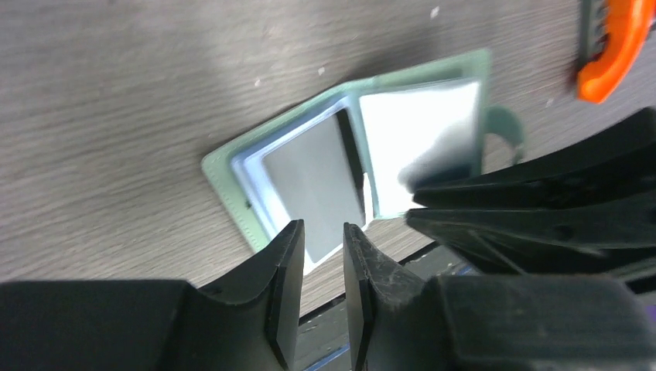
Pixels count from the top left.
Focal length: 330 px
Under 28 cm from the camera, the spot at column 199, row 132? Yes or no?

Yes.

What depth would a depth sensor at the camera report for the spot at column 421, row 80?

17.7 cm.

Roughly how much farther back than the spot at column 127, row 171 is the spot at column 510, row 79?

11.7 cm.

Which of the spot at column 359, row 224 and the spot at column 299, row 87 is at the front, depth-wise?

The spot at column 299, row 87.

